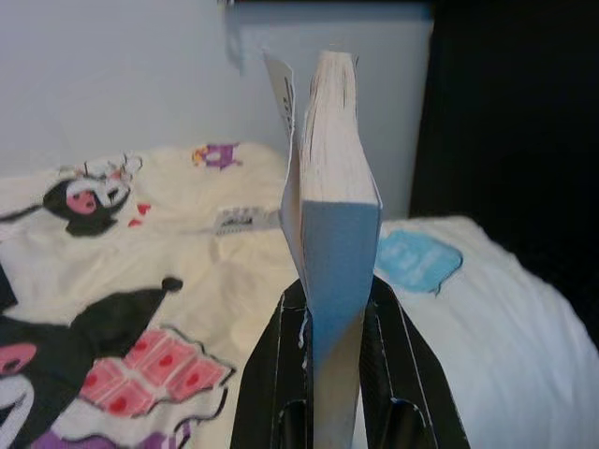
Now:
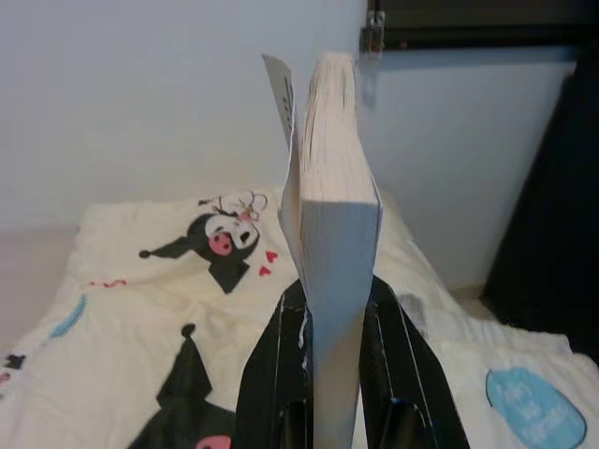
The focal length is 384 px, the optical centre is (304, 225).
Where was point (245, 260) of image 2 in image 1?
[113, 215]
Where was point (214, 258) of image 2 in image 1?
[74, 217]
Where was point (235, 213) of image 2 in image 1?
[103, 176]
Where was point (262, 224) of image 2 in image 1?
[135, 182]
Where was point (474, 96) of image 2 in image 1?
[350, 53]
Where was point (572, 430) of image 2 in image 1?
[446, 262]
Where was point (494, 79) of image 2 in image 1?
[365, 36]
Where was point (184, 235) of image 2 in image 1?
[40, 202]
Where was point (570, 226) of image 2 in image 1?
[459, 169]
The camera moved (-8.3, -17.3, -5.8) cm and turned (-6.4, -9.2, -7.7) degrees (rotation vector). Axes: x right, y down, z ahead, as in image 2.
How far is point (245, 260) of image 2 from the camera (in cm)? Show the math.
Match in image 1: (113, 215)
Lens distortion: small
With the camera's turn undone = (113, 215) rotated by (6.4, 9.2, 7.7) degrees = (189, 153)
Shift in y = 153 - 260 = -107 px
Pixels from centre = 153 - 225 = -72 px
Depth = (focal length * move down - pixels from centre * move ahead) / shift = (384 * (-17.3) - (-72) * (-5.8)) / (-107) = (-6643.2 - 417.6) / (-107) = -7060.8 / (-107) = 66.0 cm
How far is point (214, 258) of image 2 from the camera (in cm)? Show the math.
Match in image 1: (74, 217)
Lens distortion: small
With the camera's turn undone = (74, 217) rotated by (6.4, 9.2, 7.7) degrees = (154, 151)
Shift in y = 151 - 258 = -107 px
Pixels from centre = 151 - 225 = -74 px
Depth = (focal length * move down - pixels from centre * move ahead) / shift = (384 * (-17.3) - (-74) * (-5.8)) / (-107) = (-6643.2 - 429.2) / (-107) = -7072.4 / (-107) = 66.1 cm
